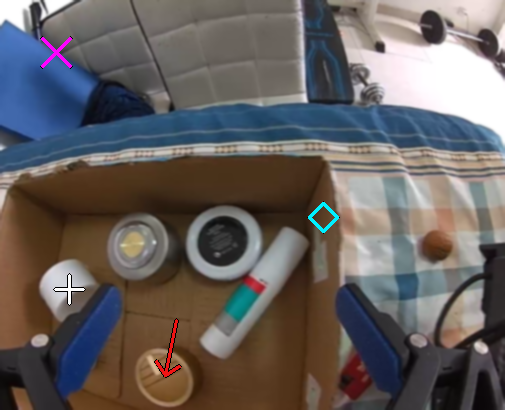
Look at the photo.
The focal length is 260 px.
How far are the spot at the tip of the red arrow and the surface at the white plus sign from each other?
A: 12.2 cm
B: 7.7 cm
A
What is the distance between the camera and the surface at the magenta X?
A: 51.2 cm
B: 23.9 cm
A
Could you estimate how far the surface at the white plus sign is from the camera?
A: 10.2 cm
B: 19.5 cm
B
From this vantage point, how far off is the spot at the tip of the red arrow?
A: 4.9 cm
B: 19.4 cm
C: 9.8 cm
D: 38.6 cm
B
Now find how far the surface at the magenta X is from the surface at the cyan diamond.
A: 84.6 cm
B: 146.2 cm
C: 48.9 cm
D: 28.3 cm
A
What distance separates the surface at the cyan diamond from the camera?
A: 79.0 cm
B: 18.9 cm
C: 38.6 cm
B
